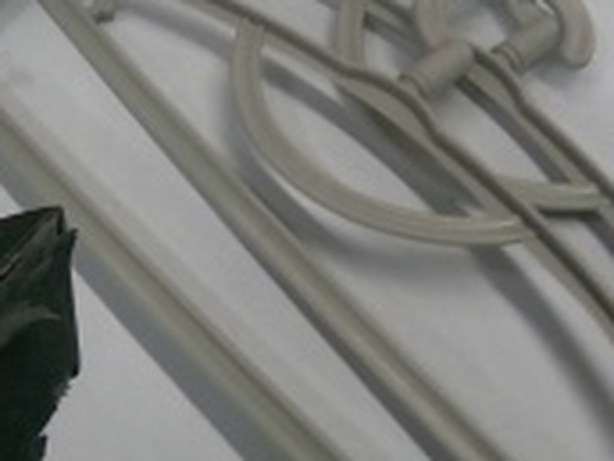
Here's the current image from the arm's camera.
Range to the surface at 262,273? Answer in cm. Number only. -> 23.6
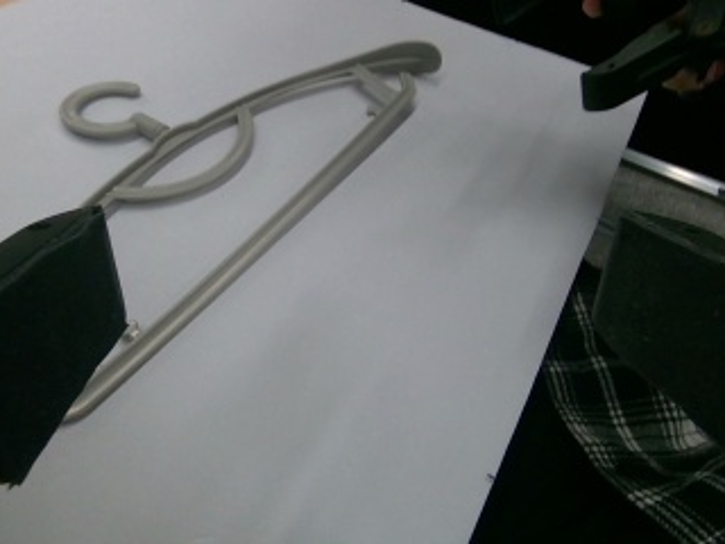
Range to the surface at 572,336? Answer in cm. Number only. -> 34.2
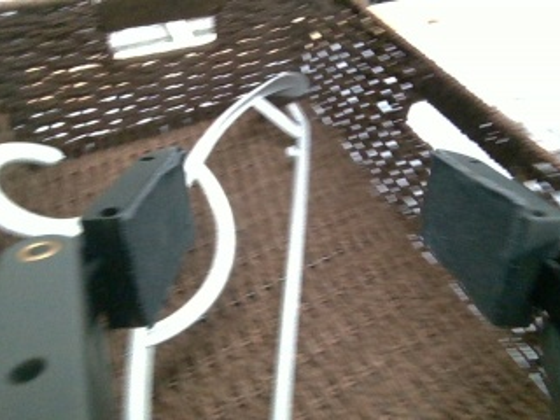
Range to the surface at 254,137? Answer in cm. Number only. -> 34.0
